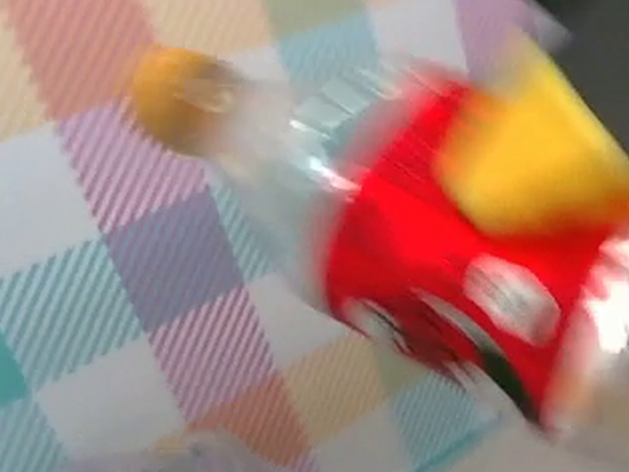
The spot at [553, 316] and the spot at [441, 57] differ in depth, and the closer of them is the spot at [553, 316].
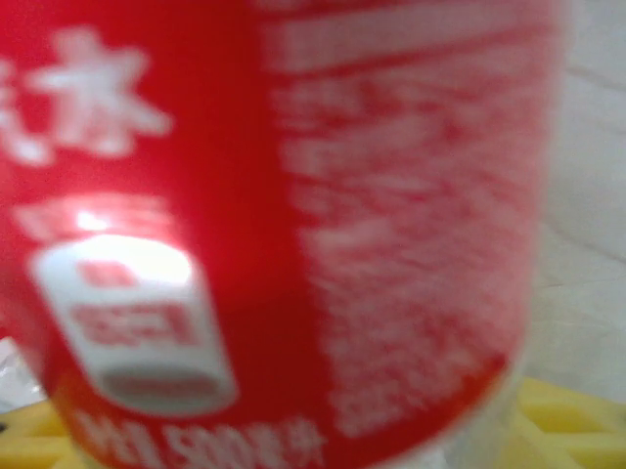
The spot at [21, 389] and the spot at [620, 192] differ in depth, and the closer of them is the spot at [620, 192].
